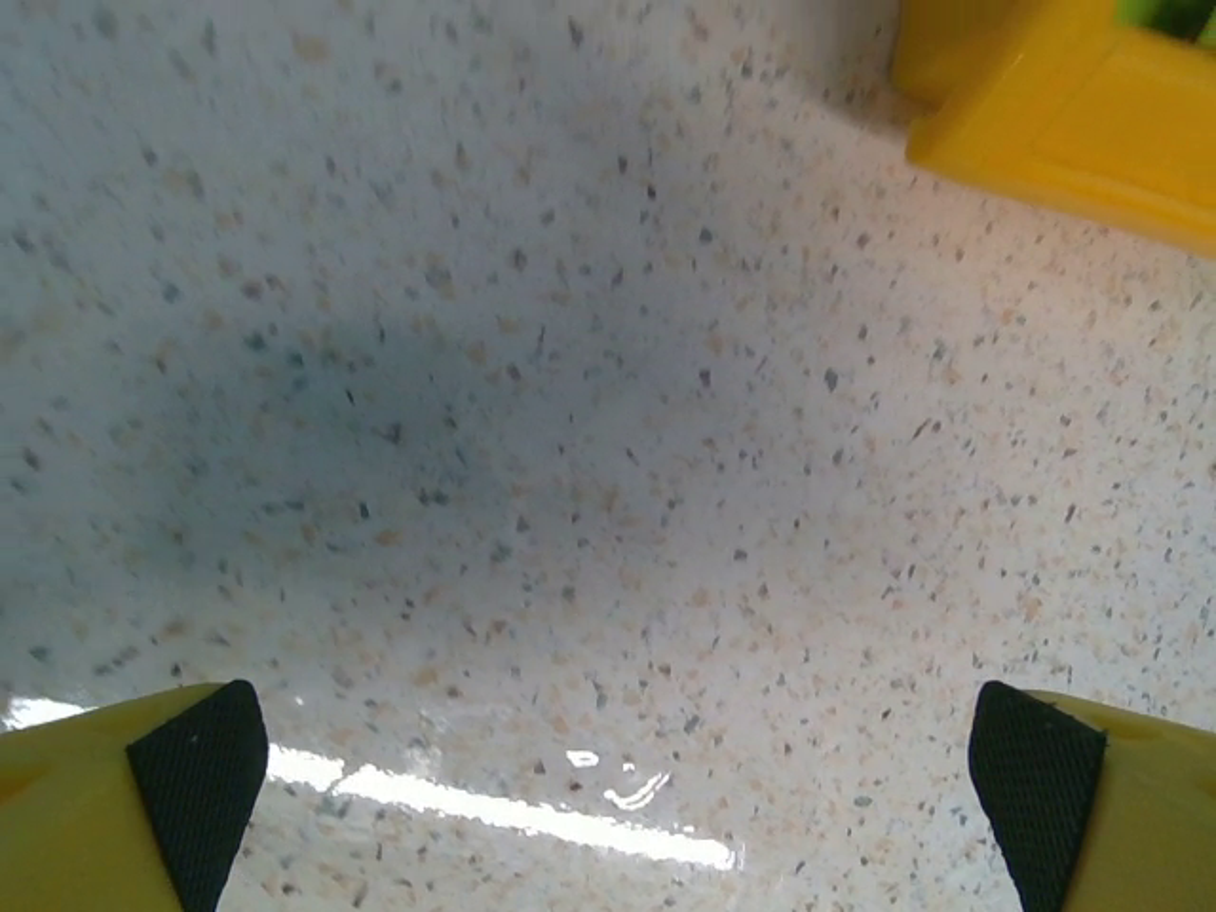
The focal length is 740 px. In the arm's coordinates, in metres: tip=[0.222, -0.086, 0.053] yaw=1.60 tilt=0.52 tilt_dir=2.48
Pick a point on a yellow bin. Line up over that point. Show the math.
Yellow bin: at (1070, 109)
Spot straight below the gripper: (536, 624)
Error right in the image ~ 0.080 m
Error up in the image ~ 0.088 m
Image right, in the arm's axes = (cos(yaw), sin(yaw)) = (cos(1.60), sin(1.60)) = (-0.029, 1.000)
Image up, in the arm's axes = (-sin(yaw), cos(yaw)) = (-1.000, -0.029)
Move = error right * image right + error up * image up = 0.080 * (-0.029, 1.000) + 0.088 * (-1.000, -0.029) = (-0.090, 0.077) m
Target = tip + move = (0.222, -0.086) + (-0.090, 0.077) = (0.132, -0.009) m
Length of the move = sqrt((-0.090)**2 + 0.077**2) = 0.118 m
Lined up already (within 0.02 m)? 0.118 >= 0.02, so no
